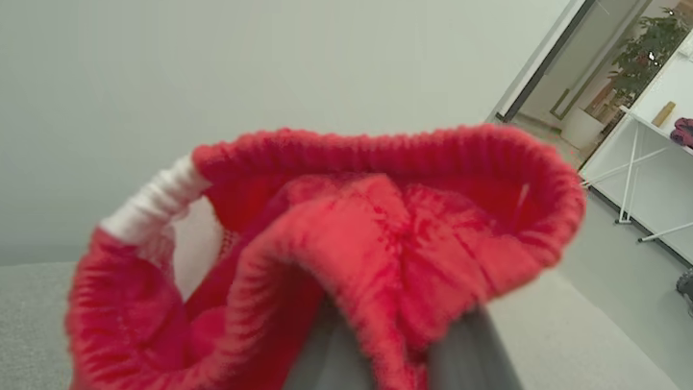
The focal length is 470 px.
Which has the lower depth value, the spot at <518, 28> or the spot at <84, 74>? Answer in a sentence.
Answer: Of the spot at <518, 28> and the spot at <84, 74>, the one in front from the camera's view is the spot at <84, 74>.
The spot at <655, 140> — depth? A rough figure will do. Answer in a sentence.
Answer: The depth at the spot at <655, 140> is 3.43 m.
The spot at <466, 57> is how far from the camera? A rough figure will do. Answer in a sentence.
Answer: The camera is separated from the spot at <466, 57> by 0.91 m.
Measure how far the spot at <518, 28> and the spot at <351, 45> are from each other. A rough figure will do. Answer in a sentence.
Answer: The straight-line distance between the spot at <518, 28> and the spot at <351, 45> is 0.41 m.
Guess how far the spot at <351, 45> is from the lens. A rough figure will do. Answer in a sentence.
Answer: From the viewpoint of this photo, the spot at <351, 45> is 0.74 m away.
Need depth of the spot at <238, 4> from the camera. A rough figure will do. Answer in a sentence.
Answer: The depth at the spot at <238, 4> is 0.60 m.
